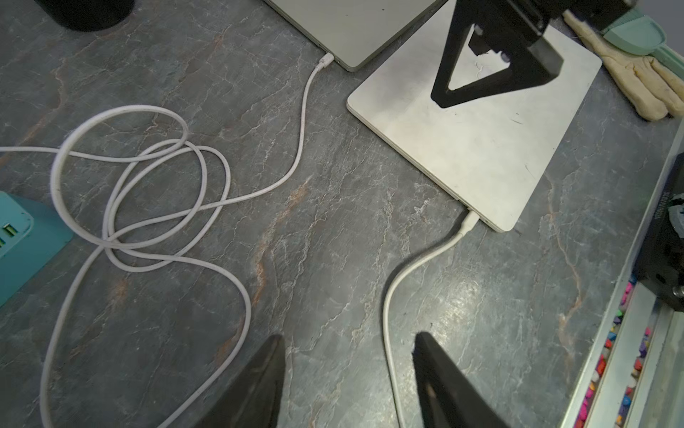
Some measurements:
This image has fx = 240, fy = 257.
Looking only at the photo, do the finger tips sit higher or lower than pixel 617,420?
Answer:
higher
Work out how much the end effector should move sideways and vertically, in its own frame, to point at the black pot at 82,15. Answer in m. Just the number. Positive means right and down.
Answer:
(-0.283, -0.147)
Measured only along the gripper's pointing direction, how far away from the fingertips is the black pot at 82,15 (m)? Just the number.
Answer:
0.257
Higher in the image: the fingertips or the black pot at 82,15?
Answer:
the black pot at 82,15
